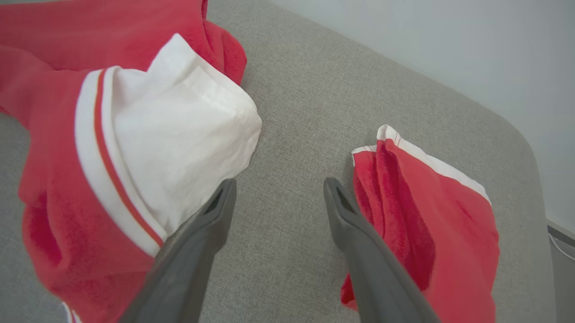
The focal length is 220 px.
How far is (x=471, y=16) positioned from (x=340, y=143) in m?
0.357

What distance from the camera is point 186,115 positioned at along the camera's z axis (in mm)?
131

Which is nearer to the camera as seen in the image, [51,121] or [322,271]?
[51,121]

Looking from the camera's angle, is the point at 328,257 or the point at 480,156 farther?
the point at 480,156

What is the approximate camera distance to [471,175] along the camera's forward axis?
259 millimetres

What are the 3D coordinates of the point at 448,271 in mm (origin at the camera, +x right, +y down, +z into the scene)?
(113, 78, 150)

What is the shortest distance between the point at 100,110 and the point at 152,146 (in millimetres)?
30

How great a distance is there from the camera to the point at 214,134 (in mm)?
141

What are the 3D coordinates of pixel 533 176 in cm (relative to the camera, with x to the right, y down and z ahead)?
(37.0, 2.4, 31.3)

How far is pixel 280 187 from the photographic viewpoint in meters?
0.192

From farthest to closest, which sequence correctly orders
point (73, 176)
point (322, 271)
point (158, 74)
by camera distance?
point (322, 271)
point (158, 74)
point (73, 176)

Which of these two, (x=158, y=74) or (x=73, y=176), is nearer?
(x=73, y=176)

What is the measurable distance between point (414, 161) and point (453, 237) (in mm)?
68

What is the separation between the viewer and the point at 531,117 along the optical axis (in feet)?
1.421

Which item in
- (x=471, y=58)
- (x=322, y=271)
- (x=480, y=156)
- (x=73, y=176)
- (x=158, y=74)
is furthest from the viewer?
(x=471, y=58)

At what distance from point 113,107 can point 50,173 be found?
0.140 ft

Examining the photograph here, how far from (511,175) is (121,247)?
1.422ft

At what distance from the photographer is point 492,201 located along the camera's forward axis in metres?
0.254

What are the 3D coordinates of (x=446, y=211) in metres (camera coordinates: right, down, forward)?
(0.137, 0.044, 0.187)

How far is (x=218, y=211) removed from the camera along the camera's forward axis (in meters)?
0.082

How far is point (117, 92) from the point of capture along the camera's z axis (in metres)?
0.119

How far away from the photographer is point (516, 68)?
14.90 inches
